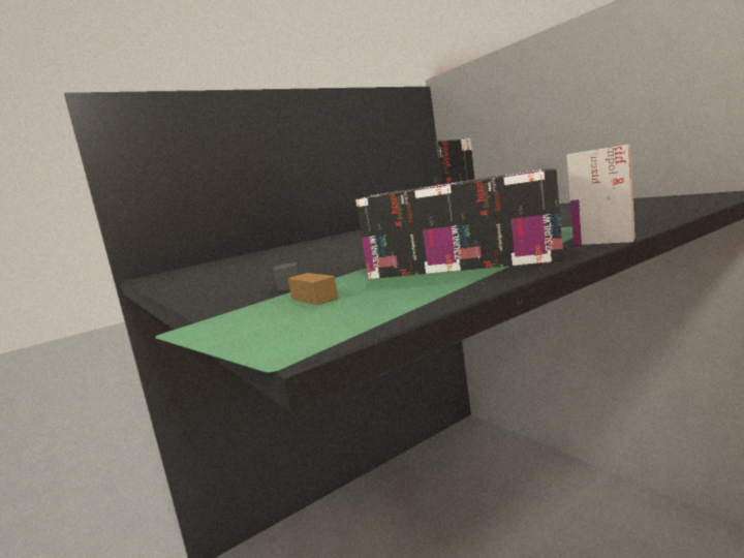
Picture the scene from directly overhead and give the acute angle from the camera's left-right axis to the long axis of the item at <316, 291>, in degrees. Approx. 54 deg
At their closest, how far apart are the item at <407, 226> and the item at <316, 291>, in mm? Approx. 80 mm
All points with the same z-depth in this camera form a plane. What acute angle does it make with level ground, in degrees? Approx. 79 deg
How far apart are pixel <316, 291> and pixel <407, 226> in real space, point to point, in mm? Approx. 152 mm
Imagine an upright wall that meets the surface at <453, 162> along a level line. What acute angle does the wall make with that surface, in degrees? Approx. 0 deg
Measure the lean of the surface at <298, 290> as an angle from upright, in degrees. Approx. 0 deg
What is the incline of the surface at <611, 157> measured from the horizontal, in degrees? Approx. 90 deg
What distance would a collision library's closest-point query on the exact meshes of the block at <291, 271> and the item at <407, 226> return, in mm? Approx. 94 mm
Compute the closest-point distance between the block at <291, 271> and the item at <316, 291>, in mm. Approx. 56 mm
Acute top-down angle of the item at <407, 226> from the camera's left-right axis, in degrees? Approx. 17 deg
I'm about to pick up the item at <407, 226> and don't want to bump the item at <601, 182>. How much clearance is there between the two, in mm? Approx. 20 mm
